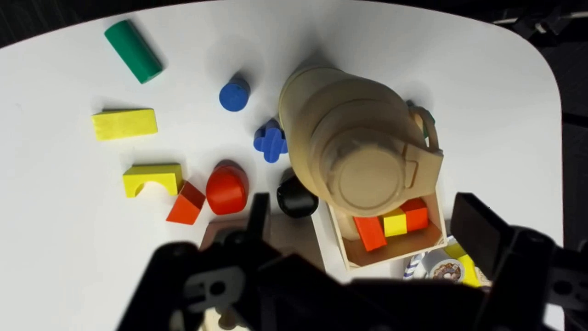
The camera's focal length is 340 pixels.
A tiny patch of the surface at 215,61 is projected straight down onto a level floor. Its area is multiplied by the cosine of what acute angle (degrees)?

0 deg

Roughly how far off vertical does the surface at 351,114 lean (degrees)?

22 deg

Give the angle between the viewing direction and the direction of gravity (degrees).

19 deg

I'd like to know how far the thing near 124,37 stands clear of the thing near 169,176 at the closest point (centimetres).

10.3 centimeters

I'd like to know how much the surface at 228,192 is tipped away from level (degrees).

10 deg

